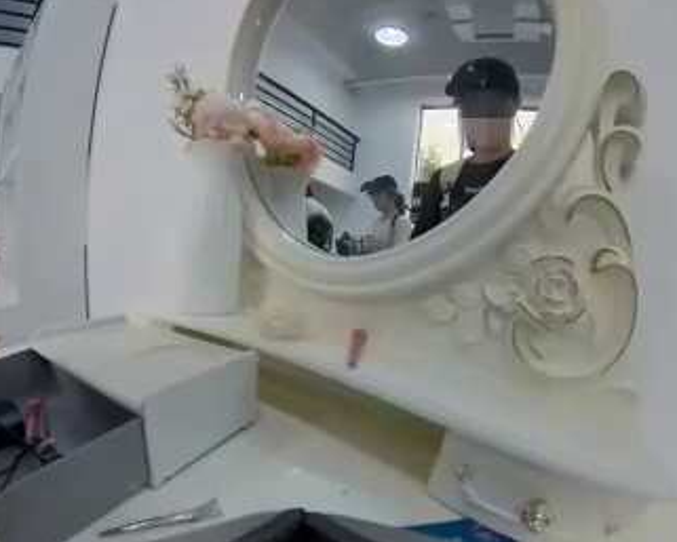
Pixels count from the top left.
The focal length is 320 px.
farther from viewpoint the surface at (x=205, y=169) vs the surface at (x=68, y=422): The surface at (x=205, y=169)
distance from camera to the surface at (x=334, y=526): 7.6 centimetres
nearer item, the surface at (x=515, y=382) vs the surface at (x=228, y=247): The surface at (x=515, y=382)
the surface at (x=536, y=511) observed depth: 16.2 centimetres
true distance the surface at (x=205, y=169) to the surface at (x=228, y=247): 10.8 centimetres
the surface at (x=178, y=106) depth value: 40.0 centimetres
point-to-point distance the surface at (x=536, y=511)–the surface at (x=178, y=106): 57.7 centimetres
